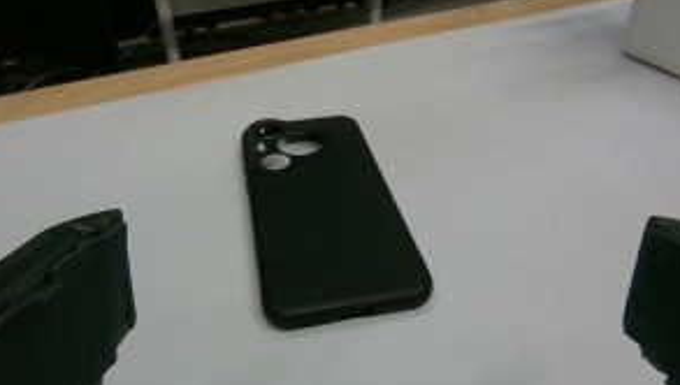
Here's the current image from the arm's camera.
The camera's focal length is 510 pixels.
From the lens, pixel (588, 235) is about 27 centimetres away.
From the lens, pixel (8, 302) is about 6 centimetres away.
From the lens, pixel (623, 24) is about 50 centimetres away.
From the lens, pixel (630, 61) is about 44 centimetres away.
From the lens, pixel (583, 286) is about 24 centimetres away.
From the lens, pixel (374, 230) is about 25 centimetres away.
